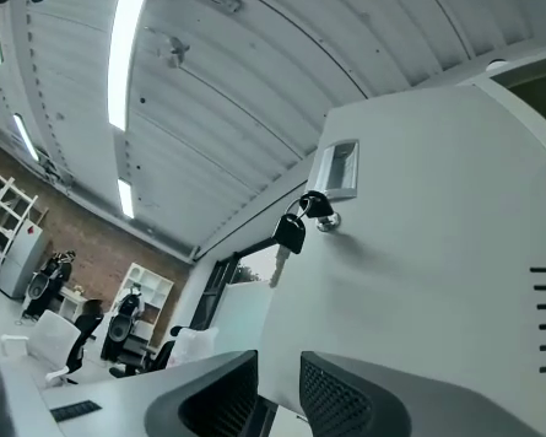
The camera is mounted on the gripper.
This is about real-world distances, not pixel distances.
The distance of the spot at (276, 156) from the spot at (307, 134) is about 38cm.
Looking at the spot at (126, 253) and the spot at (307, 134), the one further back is the spot at (126, 253).
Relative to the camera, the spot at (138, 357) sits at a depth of 228cm.
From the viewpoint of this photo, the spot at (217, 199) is 261cm away.
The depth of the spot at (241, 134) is 169cm.
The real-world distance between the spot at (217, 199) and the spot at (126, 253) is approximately 289cm.
